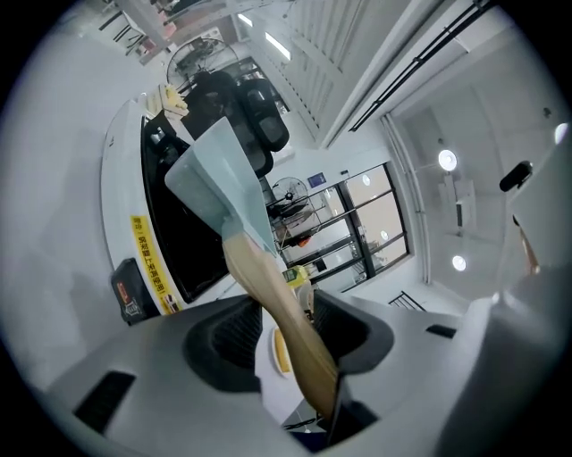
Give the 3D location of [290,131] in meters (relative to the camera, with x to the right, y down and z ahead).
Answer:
(0.083, -2.567, 3.168)

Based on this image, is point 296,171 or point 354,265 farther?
point 354,265

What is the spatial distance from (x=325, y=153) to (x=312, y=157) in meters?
0.393

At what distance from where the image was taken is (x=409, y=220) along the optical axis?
3.566m

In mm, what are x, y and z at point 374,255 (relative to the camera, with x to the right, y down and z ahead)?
(3018, 977, 4108)

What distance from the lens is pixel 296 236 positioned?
3.848 metres

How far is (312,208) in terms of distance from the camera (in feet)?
11.369

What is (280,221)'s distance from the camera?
11.358ft

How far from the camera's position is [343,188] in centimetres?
367.7

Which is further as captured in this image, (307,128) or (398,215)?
(398,215)

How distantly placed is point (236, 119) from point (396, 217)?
5327 mm

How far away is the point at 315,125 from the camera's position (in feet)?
10.145

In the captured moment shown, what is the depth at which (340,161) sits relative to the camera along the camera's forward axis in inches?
131.28

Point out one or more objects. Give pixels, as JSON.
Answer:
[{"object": "stove", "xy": [178, 250]}, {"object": "wooden handle", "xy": [267, 277]}, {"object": "frying pan", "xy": [220, 178]}]

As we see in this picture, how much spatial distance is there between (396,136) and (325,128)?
246.2cm

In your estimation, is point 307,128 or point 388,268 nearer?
point 307,128

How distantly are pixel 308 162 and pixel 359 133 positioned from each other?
1875 mm

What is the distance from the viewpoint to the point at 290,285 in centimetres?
34.7
